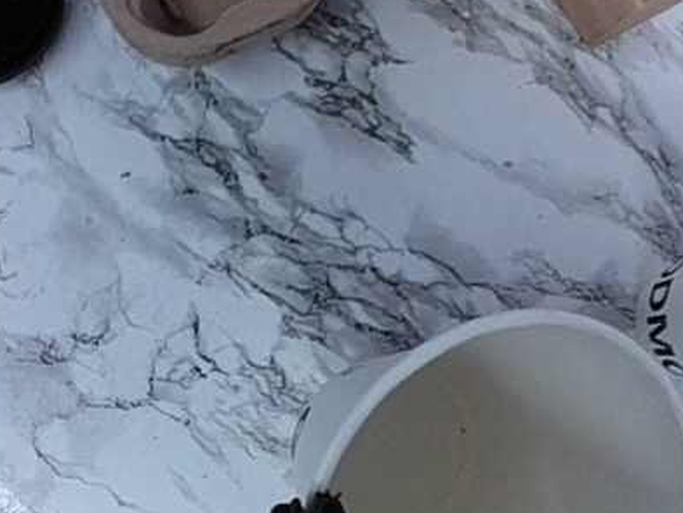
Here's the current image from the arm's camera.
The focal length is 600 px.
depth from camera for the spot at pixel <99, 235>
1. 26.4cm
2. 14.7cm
1

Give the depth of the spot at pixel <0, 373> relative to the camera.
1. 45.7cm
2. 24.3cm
2

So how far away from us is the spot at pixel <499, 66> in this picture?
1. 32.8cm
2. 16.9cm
1

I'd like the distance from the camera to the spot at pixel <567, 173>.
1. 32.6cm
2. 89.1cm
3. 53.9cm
1

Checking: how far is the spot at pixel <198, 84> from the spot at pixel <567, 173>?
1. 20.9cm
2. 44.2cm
1

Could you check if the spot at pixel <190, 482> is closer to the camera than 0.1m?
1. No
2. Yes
1

